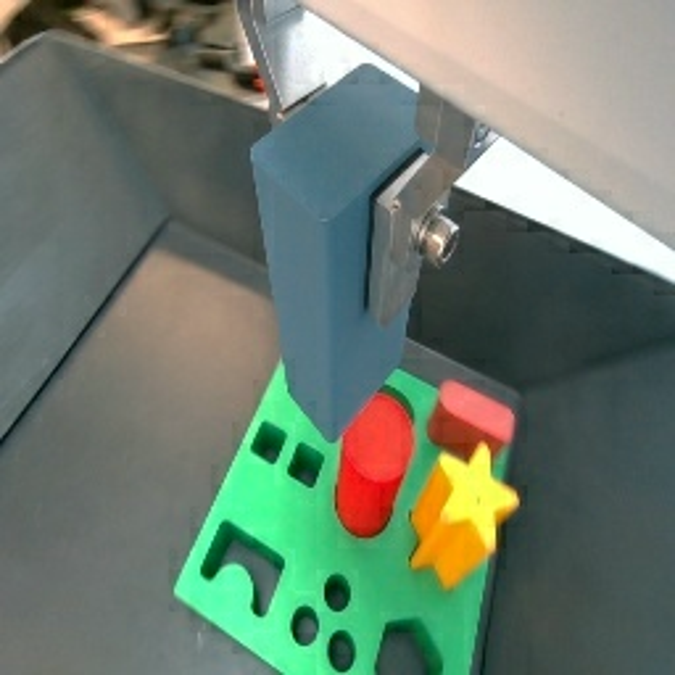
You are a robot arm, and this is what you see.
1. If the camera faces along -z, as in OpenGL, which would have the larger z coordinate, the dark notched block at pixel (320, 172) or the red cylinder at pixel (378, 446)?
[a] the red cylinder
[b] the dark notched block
[b]
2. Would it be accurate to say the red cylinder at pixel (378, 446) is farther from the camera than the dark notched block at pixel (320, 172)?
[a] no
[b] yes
[b]
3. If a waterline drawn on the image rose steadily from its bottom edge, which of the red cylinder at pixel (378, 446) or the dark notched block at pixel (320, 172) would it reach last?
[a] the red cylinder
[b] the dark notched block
[b]
